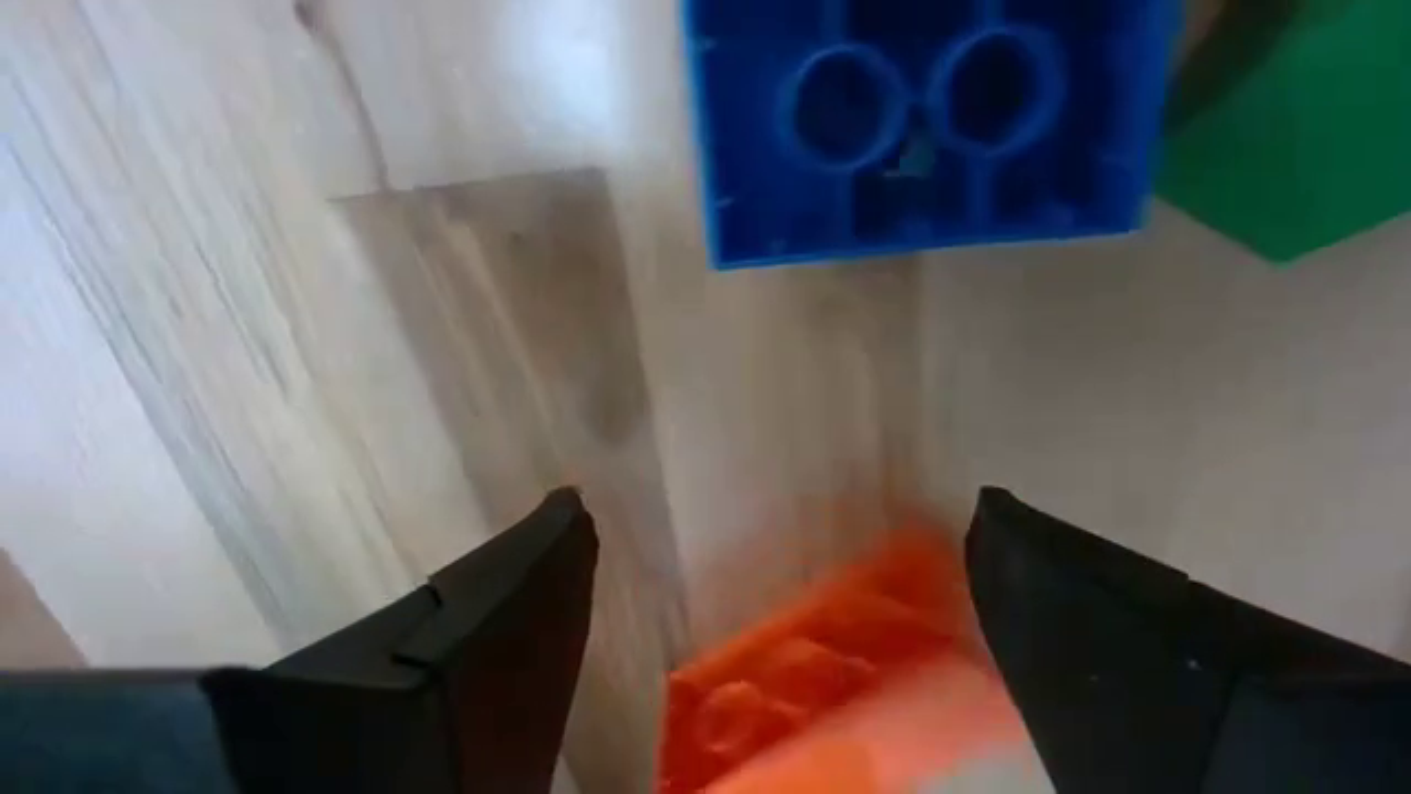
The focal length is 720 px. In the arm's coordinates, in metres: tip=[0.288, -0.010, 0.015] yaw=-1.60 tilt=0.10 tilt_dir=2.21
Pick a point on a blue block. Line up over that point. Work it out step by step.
Blue block: at (942, 122)
Going straight down, the gripper lands at: (777, 478)
Gap right in the picture ≈ 0.015 m
Gap up in the picture ≈ 0.058 m
Picture right, in the arm's axes = (cos(yaw), sin(yaw)) = (cos(-1.60), sin(-1.60)) = (-0.029, -1.000)
Picture up, in the arm's axes = (-sin(yaw), cos(yaw)) = (1.000, -0.029)
Move = gap right × picture right + gap up × picture up = 0.015 × (-0.029, -1.000) + 0.058 × (1.000, -0.029) = (0.058, -0.017) m
New position = tip + move = (0.288, -0.010) + (0.058, -0.017) = (0.346, -0.027) m
Distance to move = √(0.058² + (-0.017)²) = 0.060 m
Lined up to begin with (within 0.02 m)? 0.060 ≥ 0.02, so no
